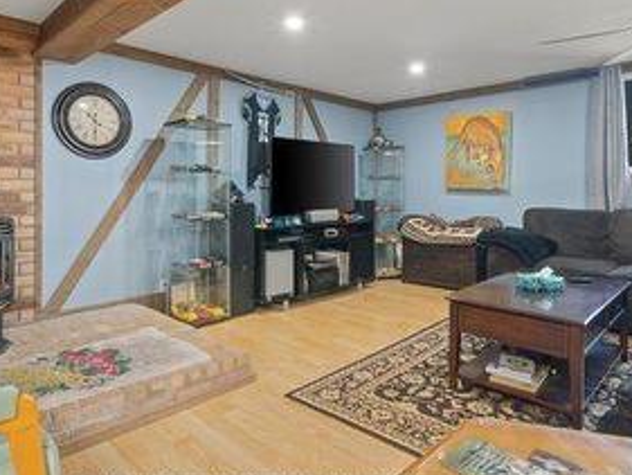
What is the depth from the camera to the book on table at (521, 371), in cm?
229.1
